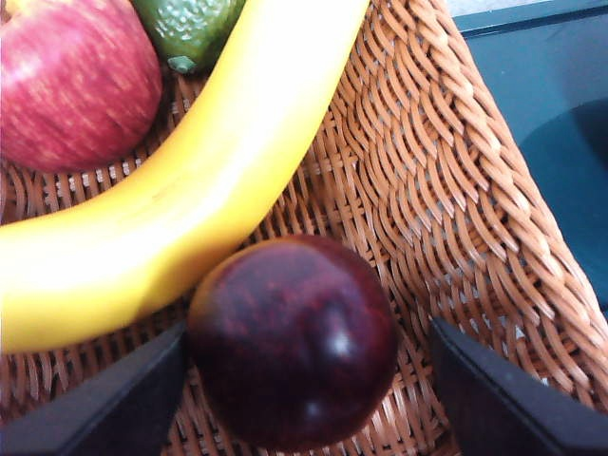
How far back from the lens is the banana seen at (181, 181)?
Approx. 13.2 cm.
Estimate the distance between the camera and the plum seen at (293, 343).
Approx. 9.8 cm.
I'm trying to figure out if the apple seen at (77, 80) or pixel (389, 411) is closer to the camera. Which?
The apple seen at (77, 80).
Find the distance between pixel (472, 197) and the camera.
Approx. 13.5 cm.
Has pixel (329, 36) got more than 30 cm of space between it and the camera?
No.
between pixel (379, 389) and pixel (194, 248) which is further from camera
Pixel (194, 248).
